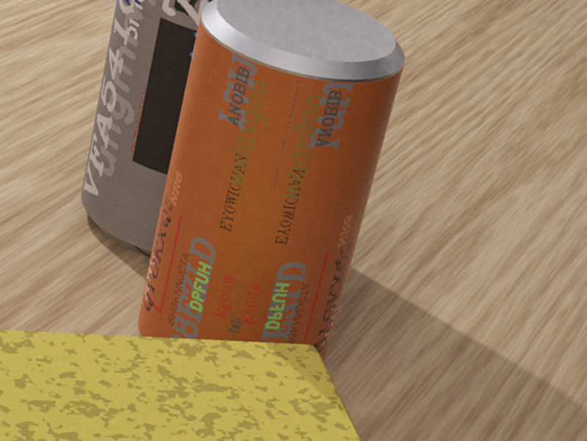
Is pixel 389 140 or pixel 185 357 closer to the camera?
pixel 185 357

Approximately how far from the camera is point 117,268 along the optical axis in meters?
0.636

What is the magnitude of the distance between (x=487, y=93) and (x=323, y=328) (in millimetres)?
325

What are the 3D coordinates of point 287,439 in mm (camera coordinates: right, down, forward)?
(-2, 61, 488)

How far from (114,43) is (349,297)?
0.423 feet

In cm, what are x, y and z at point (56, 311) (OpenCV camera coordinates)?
(-8.2, 3.1, 60.0)

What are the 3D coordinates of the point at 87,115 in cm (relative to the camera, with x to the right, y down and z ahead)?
(-8.8, -4.5, 74.8)

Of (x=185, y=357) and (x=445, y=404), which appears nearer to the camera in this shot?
(x=185, y=357)

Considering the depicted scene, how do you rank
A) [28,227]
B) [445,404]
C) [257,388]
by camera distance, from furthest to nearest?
[28,227] → [445,404] → [257,388]

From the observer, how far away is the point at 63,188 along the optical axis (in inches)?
26.87

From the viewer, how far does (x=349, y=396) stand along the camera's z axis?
59.3 cm

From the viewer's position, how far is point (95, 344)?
0.510 m

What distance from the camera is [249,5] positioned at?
0.553m

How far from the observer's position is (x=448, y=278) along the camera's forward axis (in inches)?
27.04

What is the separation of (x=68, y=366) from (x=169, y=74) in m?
0.149

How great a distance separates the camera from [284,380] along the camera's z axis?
515 millimetres

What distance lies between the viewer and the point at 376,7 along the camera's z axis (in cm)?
95.5

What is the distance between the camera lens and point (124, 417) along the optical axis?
0.480 metres

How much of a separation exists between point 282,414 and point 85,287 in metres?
0.143

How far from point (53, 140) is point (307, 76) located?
222 mm

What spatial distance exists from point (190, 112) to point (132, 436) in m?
0.121

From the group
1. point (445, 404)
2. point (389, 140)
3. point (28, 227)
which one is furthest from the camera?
point (389, 140)

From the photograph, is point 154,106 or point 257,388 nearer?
point 257,388
